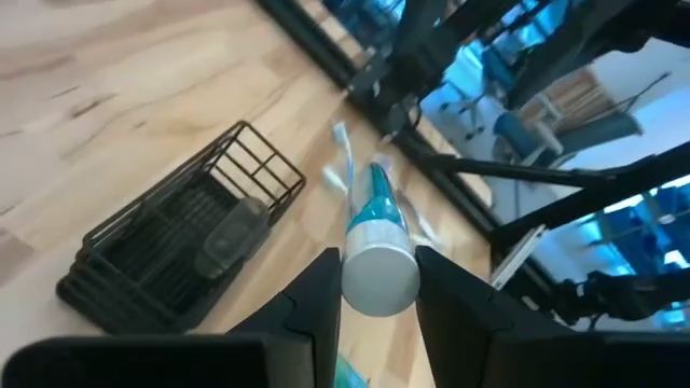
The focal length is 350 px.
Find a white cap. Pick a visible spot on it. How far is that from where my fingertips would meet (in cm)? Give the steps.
Where the fingertips would meet: at (379, 258), depth ≈ 11.0 cm
White cap: at (380, 264), depth ≈ 9.4 cm
Forward = object depth - fingertip depth = 9.4 - 11.0 = -1.6 cm
Right of the fingertips ≈ -0.1 cm
Down from the fingertips ≈ -0.1 cm
Total distance = √(forward² + right² + down²) = √((-1.6)² + (-0.1)² + (-0.1)²) = 1.6 cm
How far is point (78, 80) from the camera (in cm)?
31.4
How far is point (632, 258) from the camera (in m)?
4.145
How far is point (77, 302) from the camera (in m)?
0.238
